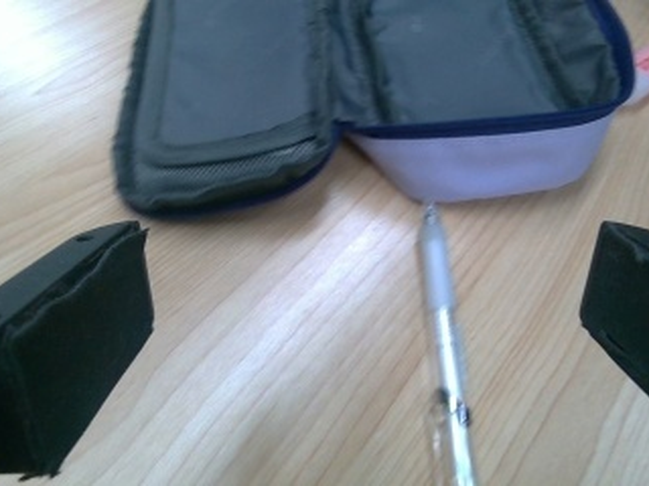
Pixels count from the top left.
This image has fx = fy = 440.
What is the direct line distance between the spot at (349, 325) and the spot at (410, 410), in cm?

I get 3.9 cm.

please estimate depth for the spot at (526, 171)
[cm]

It's about 18.9 cm away.

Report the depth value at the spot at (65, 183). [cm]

Roughly 20.6 cm from the viewpoint.

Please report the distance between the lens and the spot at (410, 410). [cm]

The camera is 16.0 cm from the spot at (410, 410).

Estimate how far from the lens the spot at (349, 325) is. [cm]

Close to 17.6 cm.

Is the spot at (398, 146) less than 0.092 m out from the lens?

no

